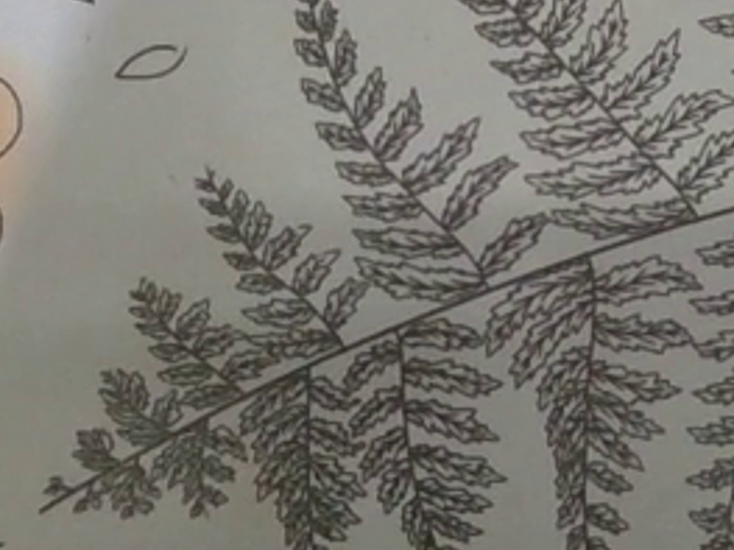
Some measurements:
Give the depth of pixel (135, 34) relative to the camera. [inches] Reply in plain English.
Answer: From the viewpoint of this photo, pixel (135, 34) is 4.3 inches away.
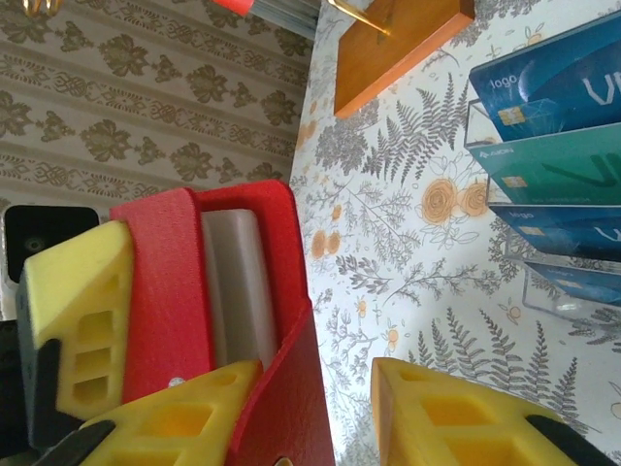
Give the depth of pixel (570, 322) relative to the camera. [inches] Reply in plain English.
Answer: From the viewpoint of this photo, pixel (570, 322) is 8.6 inches away.
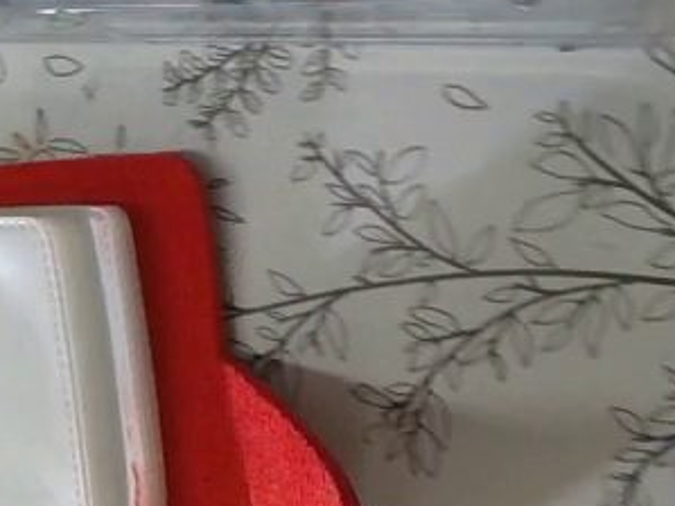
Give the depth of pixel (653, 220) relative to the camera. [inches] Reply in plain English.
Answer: From the viewpoint of this photo, pixel (653, 220) is 4.1 inches away.
